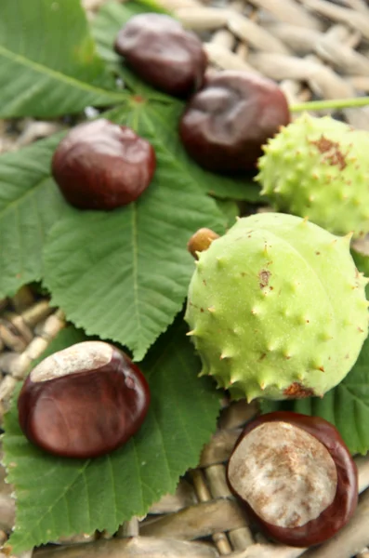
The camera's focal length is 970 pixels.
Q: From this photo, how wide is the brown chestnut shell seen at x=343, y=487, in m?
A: 0.029
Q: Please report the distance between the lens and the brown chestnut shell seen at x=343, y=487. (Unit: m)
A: 0.221
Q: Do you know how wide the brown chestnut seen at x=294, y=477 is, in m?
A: 0.032
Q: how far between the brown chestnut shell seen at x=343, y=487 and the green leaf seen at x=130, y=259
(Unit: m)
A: 0.083
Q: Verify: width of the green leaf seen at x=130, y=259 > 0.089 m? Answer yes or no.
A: No.
